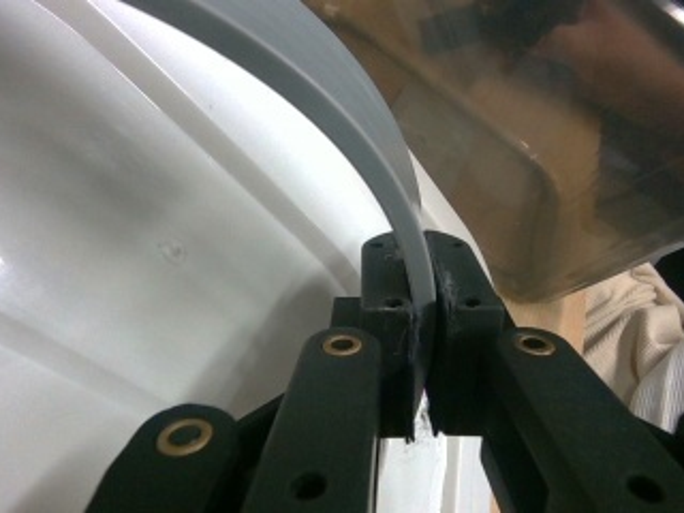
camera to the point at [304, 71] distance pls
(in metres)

0.066 m

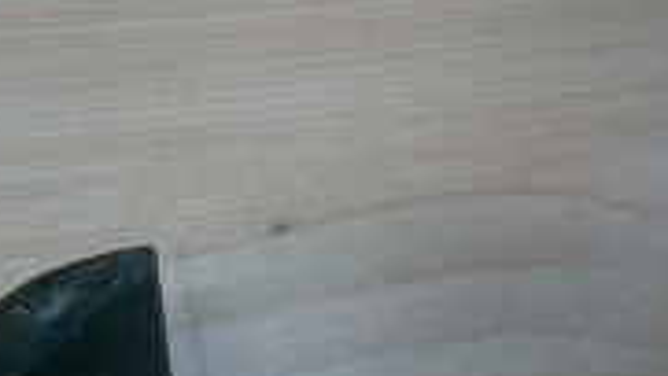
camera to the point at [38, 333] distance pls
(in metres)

0.074 m

